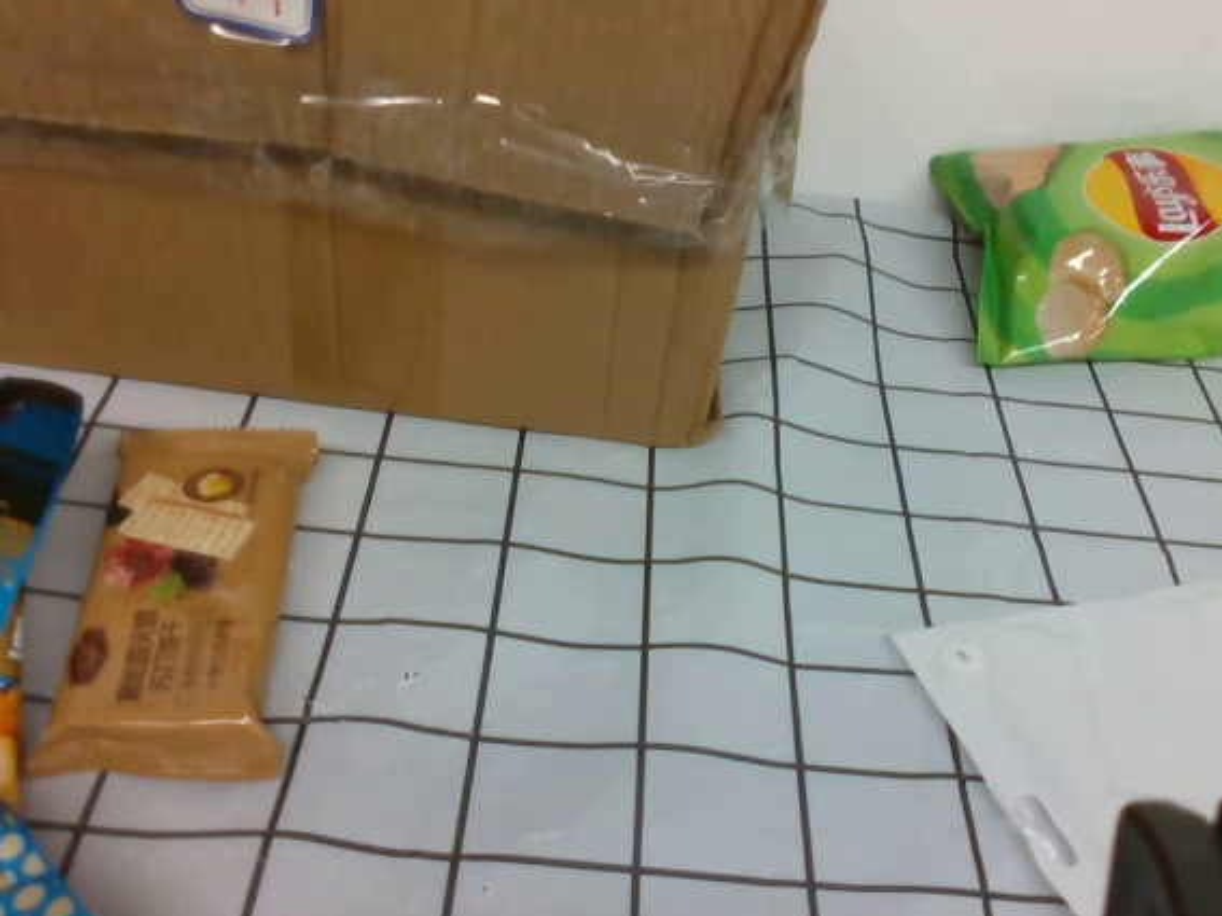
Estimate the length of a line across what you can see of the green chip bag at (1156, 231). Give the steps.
Physical size ≈ 9.7 cm
Edge pixels: (1149, 139), (1167, 358)
Apparent size = √((1167 − 1149)² + (358 − 139)²) = 220 px
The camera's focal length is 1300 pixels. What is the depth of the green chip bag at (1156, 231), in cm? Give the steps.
Distance = focal length × physical size ÷ apparent size = 1300 × 9.7 ÷ 220 = 57.3 cm
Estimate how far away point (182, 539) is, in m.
0.394
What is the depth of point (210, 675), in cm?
35.9
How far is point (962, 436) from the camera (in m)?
0.518
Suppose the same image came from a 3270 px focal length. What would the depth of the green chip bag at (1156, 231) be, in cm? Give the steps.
Distance = focal length × physical size ÷ apparent size = 3270 × 9.7 ÷ 220 = 144.2 cm
